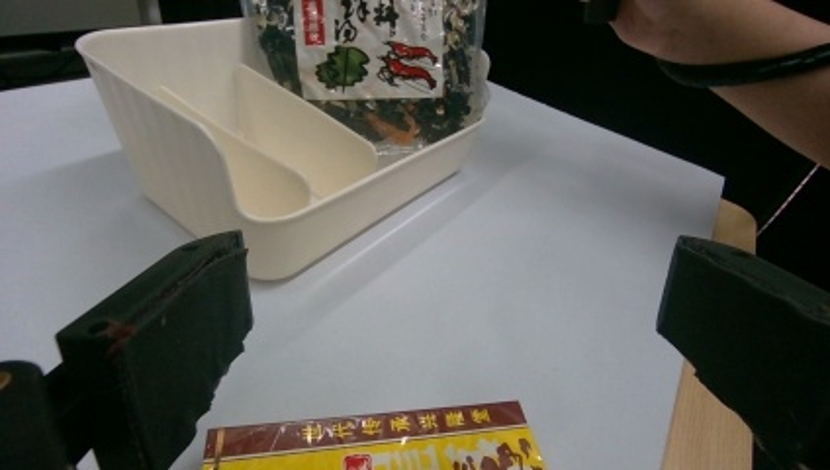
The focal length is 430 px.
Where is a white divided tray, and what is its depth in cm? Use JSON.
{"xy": [249, 163], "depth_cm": 22.0}
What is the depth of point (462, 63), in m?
0.308
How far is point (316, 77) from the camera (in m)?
0.285
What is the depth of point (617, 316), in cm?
26.1
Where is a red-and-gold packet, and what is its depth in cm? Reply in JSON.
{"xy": [470, 435], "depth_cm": 16.2}
